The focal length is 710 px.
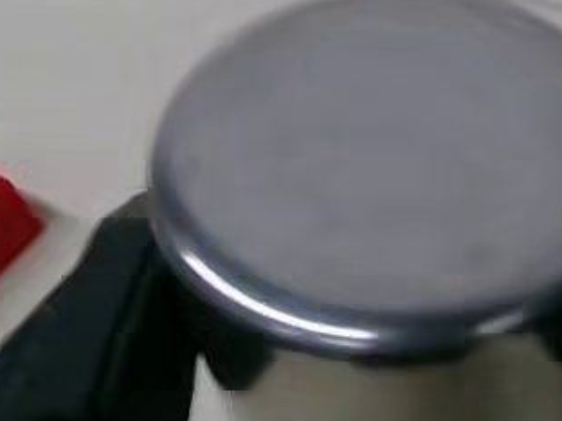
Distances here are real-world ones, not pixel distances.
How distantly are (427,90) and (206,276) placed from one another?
3.0 cm

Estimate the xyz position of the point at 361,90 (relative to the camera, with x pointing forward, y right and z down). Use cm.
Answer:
(7.5, 0.9, -1.3)

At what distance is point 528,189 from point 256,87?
1.20 inches

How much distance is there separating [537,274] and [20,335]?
1.81 inches

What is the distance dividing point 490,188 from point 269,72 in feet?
0.090

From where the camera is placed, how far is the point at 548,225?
6.3 centimetres

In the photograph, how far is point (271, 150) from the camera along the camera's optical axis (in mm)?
71

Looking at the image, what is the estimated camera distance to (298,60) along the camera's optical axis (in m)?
0.078

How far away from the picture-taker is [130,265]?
0.239ft

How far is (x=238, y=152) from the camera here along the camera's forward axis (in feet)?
0.235

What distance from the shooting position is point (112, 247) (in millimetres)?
76

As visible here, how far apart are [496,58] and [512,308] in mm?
29

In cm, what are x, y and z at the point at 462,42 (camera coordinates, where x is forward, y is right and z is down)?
(7.7, 2.0, -1.9)

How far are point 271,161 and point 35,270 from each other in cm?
11.1

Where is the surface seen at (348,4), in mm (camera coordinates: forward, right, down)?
(83, 8, -25)

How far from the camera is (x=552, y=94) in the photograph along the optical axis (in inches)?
2.79

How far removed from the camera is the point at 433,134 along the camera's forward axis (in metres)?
0.070

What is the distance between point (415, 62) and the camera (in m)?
0.076
